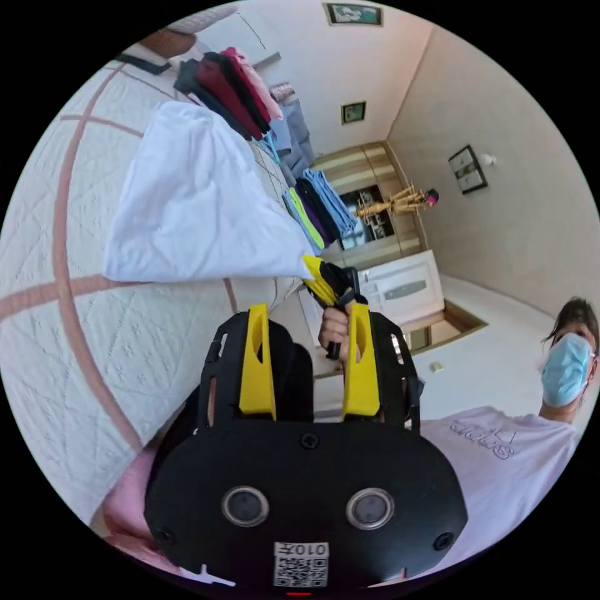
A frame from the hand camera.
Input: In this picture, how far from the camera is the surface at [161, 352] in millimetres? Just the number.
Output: 126
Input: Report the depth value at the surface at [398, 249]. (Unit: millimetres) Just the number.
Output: 3298
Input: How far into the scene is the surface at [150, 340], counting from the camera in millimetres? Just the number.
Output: 117
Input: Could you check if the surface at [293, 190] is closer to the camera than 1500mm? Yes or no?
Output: Yes
